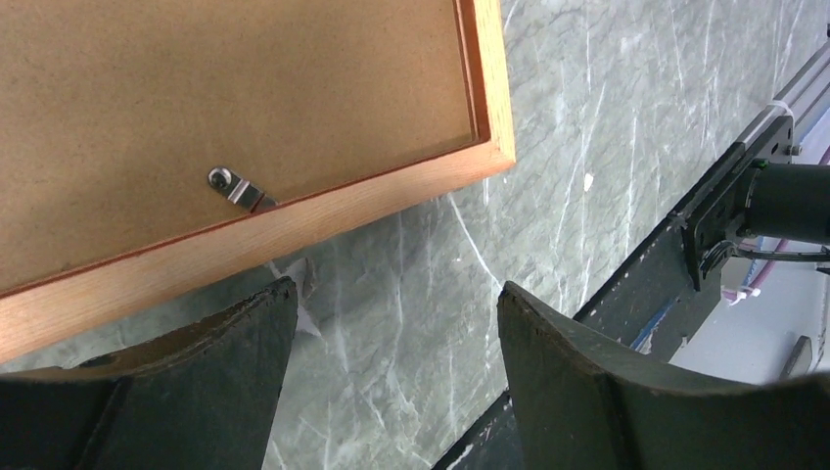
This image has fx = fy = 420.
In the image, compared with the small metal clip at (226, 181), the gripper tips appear lower.
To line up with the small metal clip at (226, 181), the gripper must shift left.
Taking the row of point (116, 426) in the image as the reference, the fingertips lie above it.
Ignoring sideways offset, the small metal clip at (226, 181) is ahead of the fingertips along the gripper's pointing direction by 0.4 in.
